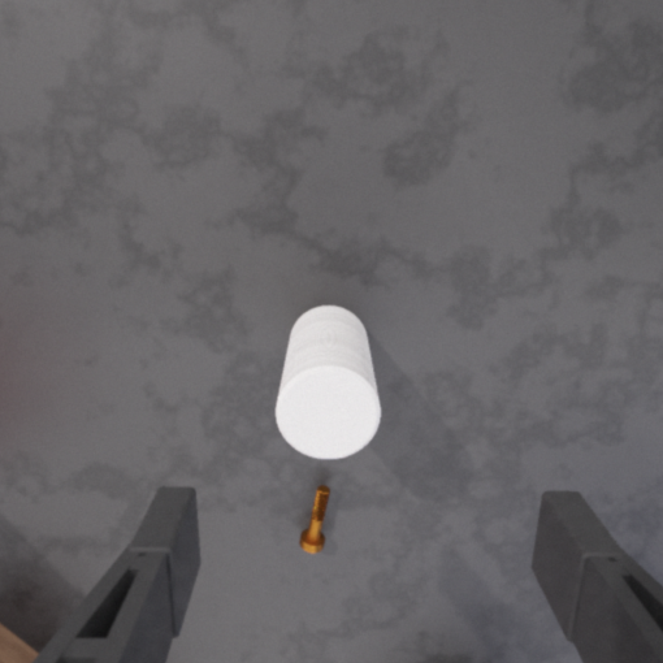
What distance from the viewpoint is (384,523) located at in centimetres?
25.4

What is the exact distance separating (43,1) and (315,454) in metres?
0.177

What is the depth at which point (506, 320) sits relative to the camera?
0.728ft

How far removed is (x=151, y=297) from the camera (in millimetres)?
218

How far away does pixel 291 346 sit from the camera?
195 millimetres

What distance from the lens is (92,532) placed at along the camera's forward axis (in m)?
0.256

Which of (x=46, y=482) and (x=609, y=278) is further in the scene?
(x=46, y=482)

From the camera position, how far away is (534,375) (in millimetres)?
230

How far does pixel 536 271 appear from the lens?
0.706 ft

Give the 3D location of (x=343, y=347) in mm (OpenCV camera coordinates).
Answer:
(4, 5, 177)

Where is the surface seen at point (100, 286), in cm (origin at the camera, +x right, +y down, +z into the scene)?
(-9.2, -1.8, 21.7)

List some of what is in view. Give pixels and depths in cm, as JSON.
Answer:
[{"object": "bolt", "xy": [313, 531], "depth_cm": 24.5}, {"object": "cylinder", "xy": [328, 385], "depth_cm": 16.2}]

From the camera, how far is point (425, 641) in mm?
278

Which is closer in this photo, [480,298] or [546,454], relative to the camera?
[480,298]

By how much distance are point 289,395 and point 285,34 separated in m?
0.124

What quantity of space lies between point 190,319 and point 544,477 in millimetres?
169
